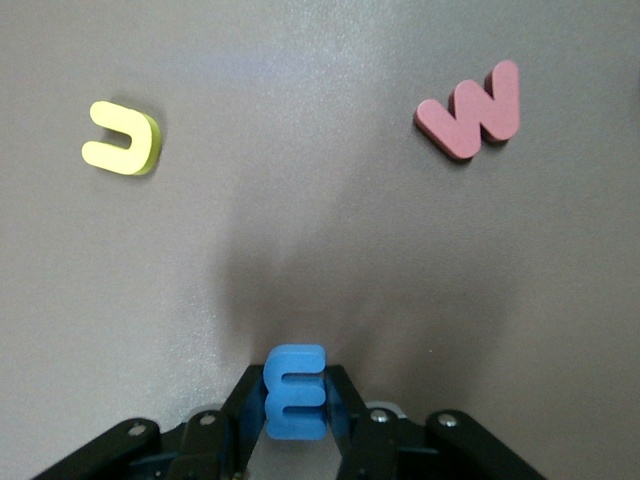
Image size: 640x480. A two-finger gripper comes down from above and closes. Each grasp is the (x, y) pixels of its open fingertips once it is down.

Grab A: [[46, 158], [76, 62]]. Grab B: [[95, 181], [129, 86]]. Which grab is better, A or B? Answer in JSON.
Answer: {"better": "B", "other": "misses"}

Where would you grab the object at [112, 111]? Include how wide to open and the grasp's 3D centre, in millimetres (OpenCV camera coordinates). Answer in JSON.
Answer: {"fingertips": [[70, 122], [188, 161]], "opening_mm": 47, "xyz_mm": [-72, -37, 143]}

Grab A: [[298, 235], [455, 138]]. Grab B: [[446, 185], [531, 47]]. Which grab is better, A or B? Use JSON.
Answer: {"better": "B", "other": "finger_hits_object"}

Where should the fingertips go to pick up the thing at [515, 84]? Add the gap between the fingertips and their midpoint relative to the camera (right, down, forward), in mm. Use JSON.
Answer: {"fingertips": [[389, 160], [553, 52]], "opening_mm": 66, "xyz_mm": [52, -47, 135]}

